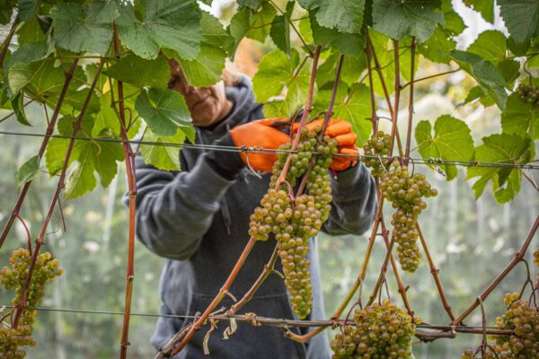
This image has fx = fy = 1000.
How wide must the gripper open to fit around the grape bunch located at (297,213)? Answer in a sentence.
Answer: The width of the grape bunch located at (297,213) is 0.11 metres.
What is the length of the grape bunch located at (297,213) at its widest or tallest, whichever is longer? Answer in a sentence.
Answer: The object referred to as the grape bunch located at (297,213) is roughly 0.27 metres long.
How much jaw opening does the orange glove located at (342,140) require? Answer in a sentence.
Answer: Side to side, the width of the orange glove located at (342,140) is about 0.09 metres.
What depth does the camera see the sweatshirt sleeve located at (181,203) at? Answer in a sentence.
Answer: The sweatshirt sleeve located at (181,203) sits 2.39 metres from the camera.
